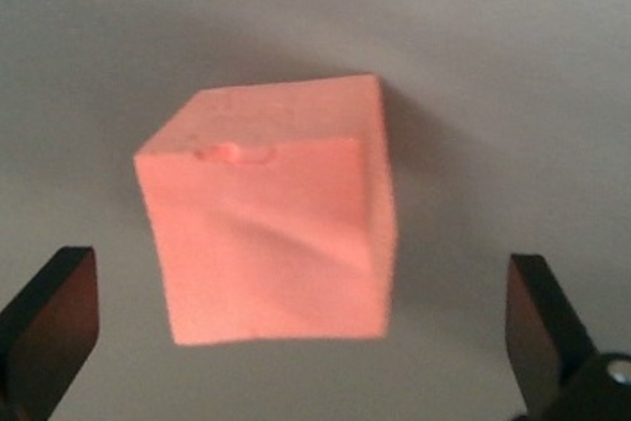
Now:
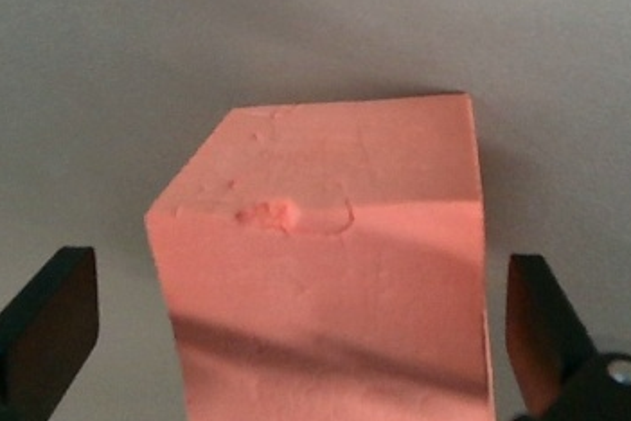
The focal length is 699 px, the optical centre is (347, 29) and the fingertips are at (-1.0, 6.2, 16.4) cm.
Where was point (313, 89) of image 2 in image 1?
[260, 71]
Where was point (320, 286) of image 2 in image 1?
[255, 202]
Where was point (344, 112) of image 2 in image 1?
[280, 89]
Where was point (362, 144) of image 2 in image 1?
[291, 109]
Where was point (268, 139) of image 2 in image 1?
[224, 108]
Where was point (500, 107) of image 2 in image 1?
[402, 83]
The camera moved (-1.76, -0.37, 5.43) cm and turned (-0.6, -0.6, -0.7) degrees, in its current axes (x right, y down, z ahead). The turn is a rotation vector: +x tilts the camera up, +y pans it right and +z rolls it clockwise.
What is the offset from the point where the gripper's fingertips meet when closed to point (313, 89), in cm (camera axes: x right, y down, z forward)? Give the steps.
Match in image 1: (260, 71)
Lens distortion: small
With the camera's turn undone = (260, 71) rotated by (0.6, 0.6, 0.7) degrees = (267, 63)
Shift in x = 267 − 313 = -46 px
Pixels from centre = 267 − 347 = -80 px
Depth = (focal length × move right − pixels from centre × move ahead) ÷ shift = (699 × (-1.76) − (-80) × 5.43) ÷ (-46) = (-1230.24 − (-434.4)) ÷ (-46) = -795.84 ÷ (-46) = 17.3 cm
Right of the camera = (x − centre x) × depth ÷ focal length = (313 − 347) × 17.3 ÷ 699 = -0.8 cm
Down from the camera = (y − centre y) × depth ÷ focal length = (89 − 29) × 17.3 ÷ 699 = 1.5 cm
Offset = (right, down, depth) − fingertips = (-0.8, 1.5, 17.3) − (-1.0, 6.2, 16.4) = (0.2, -4.7, 0.9) cm
Between the fingers? no
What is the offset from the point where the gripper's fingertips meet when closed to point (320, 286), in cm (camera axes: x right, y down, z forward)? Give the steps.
Match in image 1: (255, 202)
Lens distortion: small
With the camera's turn undone = (255, 202) rotated by (0.6, 0.6, 0.7) degrees = (261, 193)
Shift in y = 193 − 286 = -93 px
Pixels from centre = 193 − 29 = 164 px
Depth = (focal length × move down − pixels from centre × move ahead) ÷ shift = (699 × (-0.37) − 164 × 5.43) ÷ (-93) = (-258.63 − 890.52) ÷ (-93) = -1149.15 ÷ (-93) = 12.4 cm
Right of the camera = (x − centre x) × depth ÷ focal length = (320 − 347) × 12.4 ÷ 699 = -0.5 cm
Down from the camera = (y − centre y) × depth ÷ focal length = (286 − 29) × 12.4 ÷ 699 = 4.6 cm
Offset = (right, down, depth) − fingertips = (-0.5, 4.6, 12.4) − (-1.0, 6.2, 16.4) = (0.5, -1.6, -4.0) cm
Between the fingers? no
